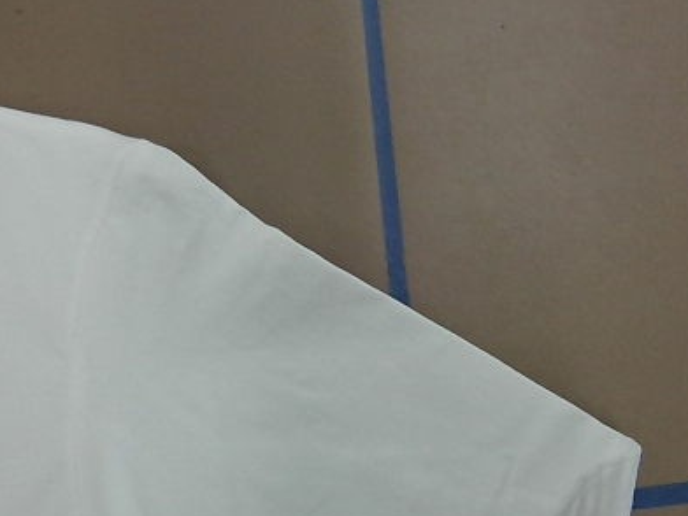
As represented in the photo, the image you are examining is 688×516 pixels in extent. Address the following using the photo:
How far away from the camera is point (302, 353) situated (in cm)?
41.1

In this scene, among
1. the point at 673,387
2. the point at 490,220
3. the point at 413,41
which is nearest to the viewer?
the point at 673,387

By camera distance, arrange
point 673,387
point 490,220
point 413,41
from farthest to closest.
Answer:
point 413,41, point 490,220, point 673,387

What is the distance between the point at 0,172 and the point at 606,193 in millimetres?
334

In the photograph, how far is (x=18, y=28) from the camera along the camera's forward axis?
1.670ft

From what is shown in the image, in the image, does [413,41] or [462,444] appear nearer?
[462,444]

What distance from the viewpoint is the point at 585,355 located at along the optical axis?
0.40 meters

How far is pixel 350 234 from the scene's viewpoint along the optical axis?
44.1cm

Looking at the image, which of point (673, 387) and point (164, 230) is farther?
point (164, 230)

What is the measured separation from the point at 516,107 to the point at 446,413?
0.18 metres

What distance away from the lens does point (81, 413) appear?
0.42m

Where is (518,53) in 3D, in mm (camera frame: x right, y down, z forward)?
(100, -118, 462)

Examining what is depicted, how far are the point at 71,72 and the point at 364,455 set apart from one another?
0.28 m

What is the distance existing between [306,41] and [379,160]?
0.09 metres

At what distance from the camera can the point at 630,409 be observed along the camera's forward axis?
388 millimetres

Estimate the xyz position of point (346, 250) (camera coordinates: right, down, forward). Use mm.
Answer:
(2, -4, 438)

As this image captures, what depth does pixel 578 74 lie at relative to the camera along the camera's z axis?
0.45 m

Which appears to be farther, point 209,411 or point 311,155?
point 311,155

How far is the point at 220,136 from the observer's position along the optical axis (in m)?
0.47

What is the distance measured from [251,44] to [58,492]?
26.7 centimetres

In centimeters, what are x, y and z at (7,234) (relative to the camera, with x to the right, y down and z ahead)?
(-18.2, -1.3, 45.6)

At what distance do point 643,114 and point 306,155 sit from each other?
0.19 metres

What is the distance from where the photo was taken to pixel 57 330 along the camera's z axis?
0.43 m
